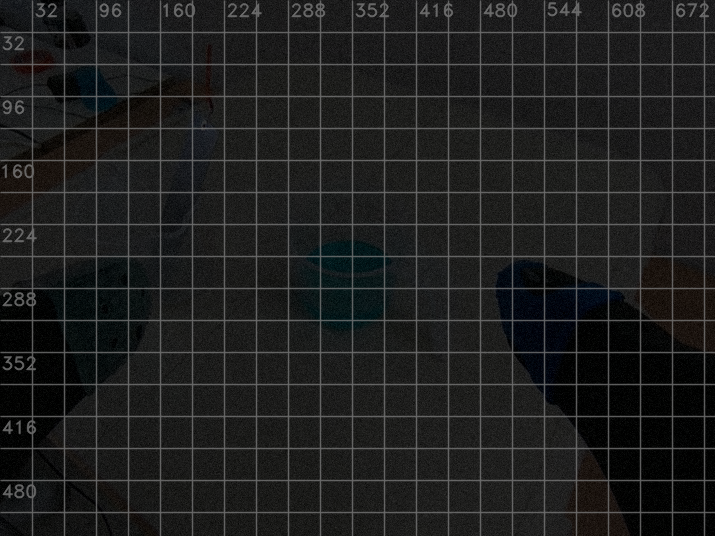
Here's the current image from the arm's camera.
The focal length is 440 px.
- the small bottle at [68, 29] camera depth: 82.3 centimetres.
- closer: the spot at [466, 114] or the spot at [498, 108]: The spot at [466, 114].
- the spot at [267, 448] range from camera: 28.7 centimetres.
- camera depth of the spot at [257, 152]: 50.6 centimetres.
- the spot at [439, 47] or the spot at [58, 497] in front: The spot at [439, 47].
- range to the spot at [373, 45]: 73.6 centimetres.
